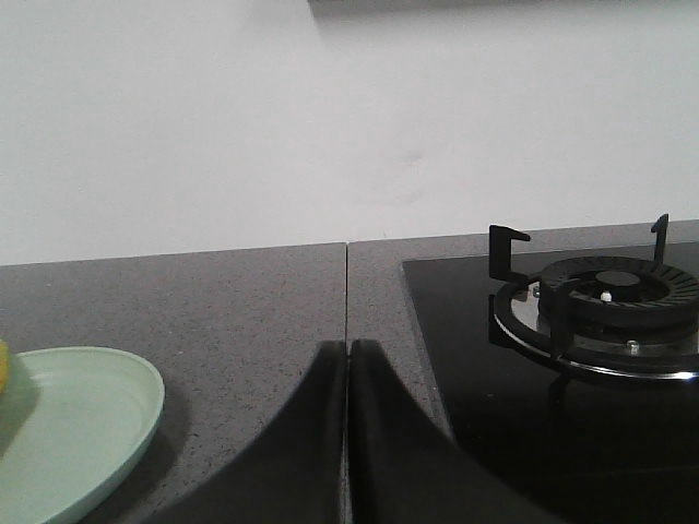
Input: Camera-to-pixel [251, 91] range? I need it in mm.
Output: 636 mm
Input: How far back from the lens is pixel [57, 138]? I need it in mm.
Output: 650 mm
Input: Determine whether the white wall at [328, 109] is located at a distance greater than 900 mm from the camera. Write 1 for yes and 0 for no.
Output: 0
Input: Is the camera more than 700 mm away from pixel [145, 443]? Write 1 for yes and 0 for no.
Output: 0
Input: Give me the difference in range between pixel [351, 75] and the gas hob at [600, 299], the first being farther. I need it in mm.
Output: 230 mm
